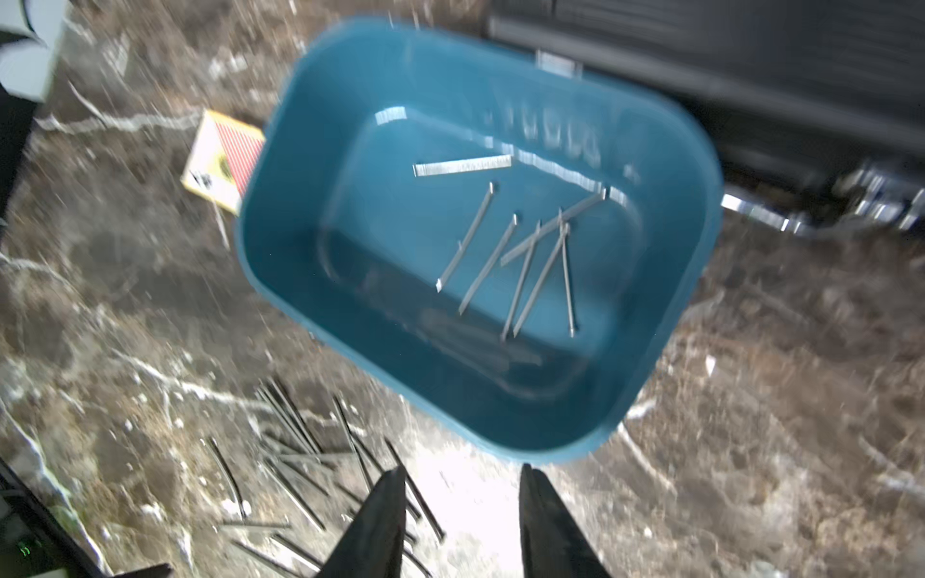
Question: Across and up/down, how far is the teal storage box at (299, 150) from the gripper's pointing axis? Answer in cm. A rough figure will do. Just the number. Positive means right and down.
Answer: [-11, -7]

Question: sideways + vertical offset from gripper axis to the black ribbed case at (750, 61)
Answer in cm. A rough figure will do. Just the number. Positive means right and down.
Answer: [12, -11]

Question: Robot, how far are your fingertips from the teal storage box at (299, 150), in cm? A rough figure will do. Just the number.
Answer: 22

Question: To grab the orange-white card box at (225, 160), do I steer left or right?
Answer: left

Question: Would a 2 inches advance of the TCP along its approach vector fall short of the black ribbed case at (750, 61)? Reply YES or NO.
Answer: YES

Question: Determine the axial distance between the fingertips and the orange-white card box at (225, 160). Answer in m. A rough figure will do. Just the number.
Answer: 0.23

